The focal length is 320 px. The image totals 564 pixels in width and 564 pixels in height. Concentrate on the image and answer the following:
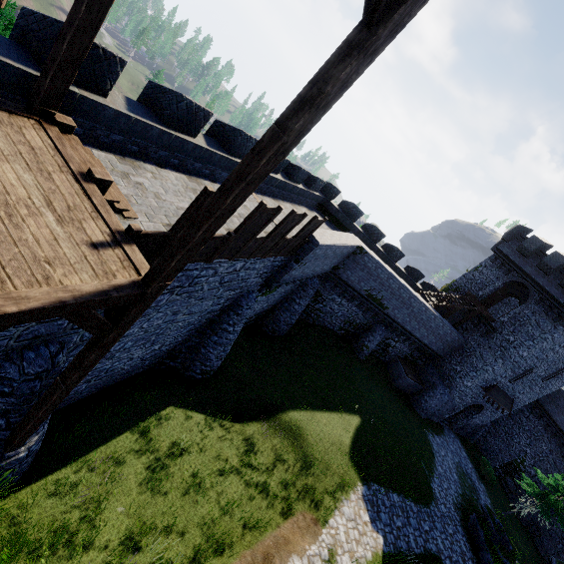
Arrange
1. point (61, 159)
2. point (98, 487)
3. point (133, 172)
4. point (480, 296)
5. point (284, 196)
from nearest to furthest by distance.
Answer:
1. point (61, 159)
2. point (133, 172)
3. point (98, 487)
4. point (284, 196)
5. point (480, 296)

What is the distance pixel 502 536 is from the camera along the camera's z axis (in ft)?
66.3

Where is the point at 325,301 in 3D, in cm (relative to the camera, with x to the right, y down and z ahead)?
(332, 148, 2387)

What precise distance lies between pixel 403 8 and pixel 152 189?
22.9 ft

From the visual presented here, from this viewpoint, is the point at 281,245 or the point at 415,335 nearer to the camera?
the point at 281,245

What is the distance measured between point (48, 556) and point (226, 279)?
8121 millimetres

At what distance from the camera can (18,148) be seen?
500 cm

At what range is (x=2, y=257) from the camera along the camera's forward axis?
374 cm

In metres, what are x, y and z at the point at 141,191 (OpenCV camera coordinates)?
(-3.46, -2.25, 7.98)

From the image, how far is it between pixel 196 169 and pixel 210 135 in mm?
1840

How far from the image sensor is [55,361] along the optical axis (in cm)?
704

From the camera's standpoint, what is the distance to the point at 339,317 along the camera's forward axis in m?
25.2

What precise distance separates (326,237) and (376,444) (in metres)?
13.4

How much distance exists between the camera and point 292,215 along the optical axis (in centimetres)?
943

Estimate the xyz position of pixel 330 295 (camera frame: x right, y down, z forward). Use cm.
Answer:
(365, 102, 2354)

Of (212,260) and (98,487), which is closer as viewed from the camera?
(212,260)

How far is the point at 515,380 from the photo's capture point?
90.4 ft

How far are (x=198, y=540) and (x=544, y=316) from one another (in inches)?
1133

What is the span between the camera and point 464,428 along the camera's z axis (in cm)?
3264

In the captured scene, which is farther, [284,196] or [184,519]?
[284,196]

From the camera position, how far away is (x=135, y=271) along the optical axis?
201 inches

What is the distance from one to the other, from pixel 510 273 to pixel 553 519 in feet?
76.6

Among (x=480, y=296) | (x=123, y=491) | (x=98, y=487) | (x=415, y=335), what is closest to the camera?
(x=98, y=487)
